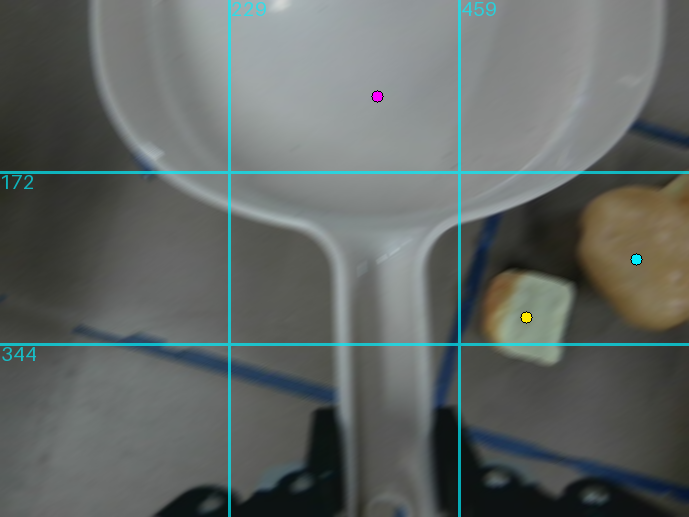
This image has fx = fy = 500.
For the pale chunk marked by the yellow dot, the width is 57 mm.
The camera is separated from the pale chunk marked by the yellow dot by 354 mm.
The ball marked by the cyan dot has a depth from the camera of 326 mm.
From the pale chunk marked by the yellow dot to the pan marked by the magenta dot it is 207 mm.
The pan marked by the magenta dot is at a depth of 224 mm.
